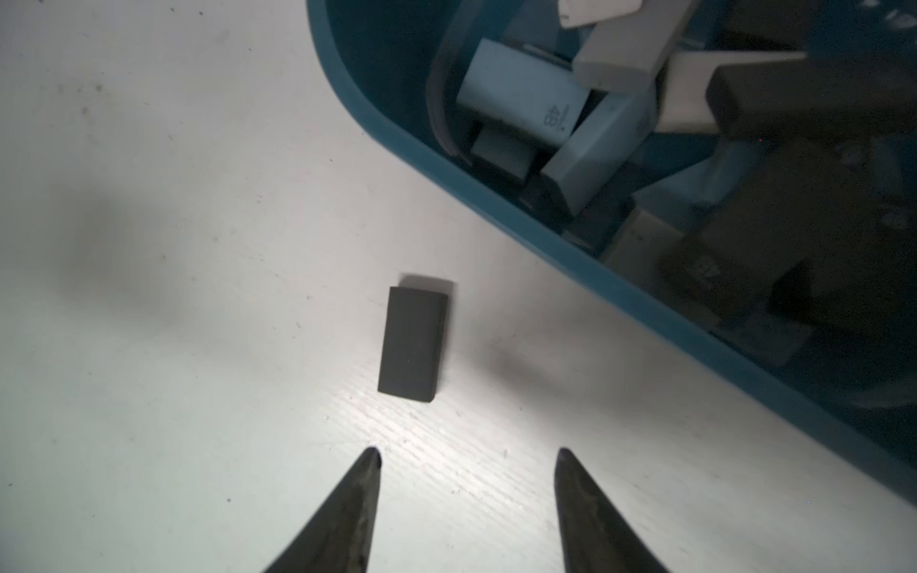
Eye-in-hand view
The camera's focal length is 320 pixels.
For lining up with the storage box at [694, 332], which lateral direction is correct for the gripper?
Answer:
right
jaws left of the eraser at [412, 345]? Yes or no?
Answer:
no
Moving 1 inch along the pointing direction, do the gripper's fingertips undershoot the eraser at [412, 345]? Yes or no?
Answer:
yes
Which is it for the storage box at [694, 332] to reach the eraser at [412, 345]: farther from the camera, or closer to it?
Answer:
farther
